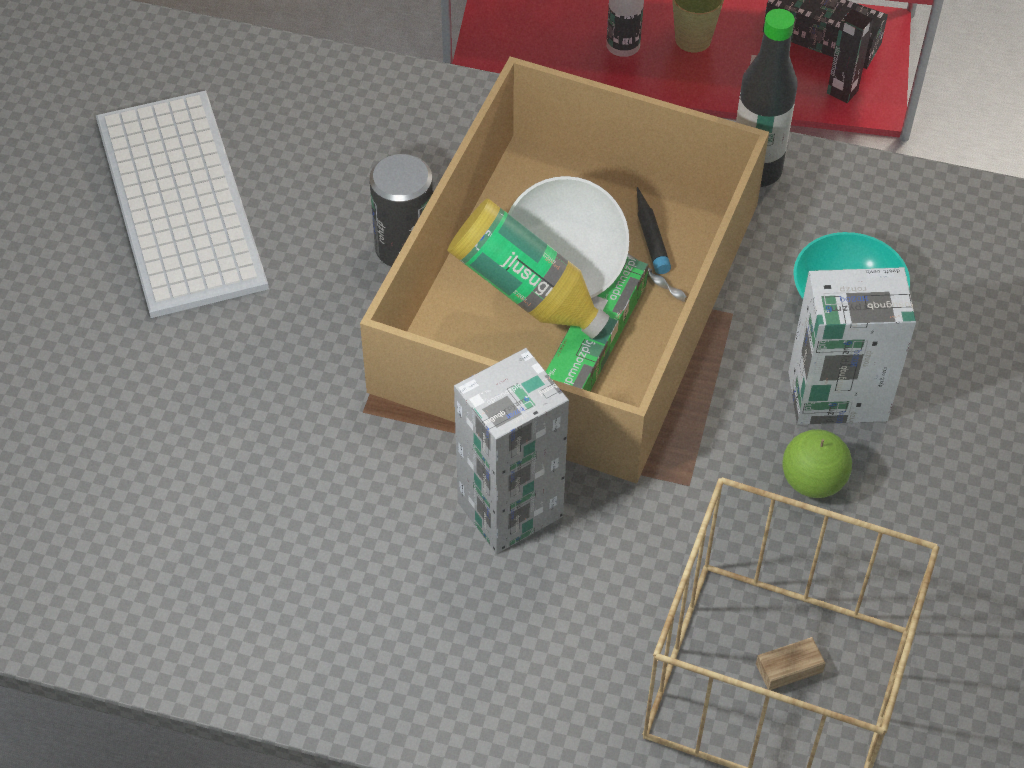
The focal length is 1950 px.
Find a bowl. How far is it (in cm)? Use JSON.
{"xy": [577, 226], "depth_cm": 209.0}
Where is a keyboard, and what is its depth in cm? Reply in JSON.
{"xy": [180, 204], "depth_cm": 217.3}
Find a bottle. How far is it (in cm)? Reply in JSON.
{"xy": [771, 91], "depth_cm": 209.1}
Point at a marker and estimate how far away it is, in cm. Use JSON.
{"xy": [652, 236], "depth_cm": 214.1}
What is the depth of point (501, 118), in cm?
217.8
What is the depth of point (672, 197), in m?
2.197
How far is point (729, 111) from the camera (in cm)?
339.8
